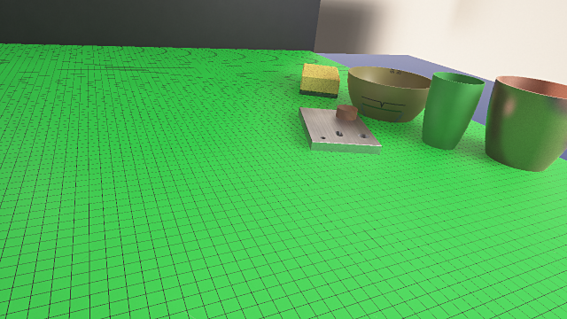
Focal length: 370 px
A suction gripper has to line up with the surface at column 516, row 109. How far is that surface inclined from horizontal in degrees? 85
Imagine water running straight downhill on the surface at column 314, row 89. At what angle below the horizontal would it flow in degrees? 89
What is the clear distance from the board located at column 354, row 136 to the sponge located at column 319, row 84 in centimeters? 9
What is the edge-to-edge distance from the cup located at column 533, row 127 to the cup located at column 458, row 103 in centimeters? 1
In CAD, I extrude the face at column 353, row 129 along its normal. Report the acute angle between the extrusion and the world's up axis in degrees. 0
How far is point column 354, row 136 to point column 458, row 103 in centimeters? 12
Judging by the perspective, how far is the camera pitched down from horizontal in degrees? 26
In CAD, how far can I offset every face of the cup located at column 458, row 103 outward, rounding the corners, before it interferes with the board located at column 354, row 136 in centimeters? 7
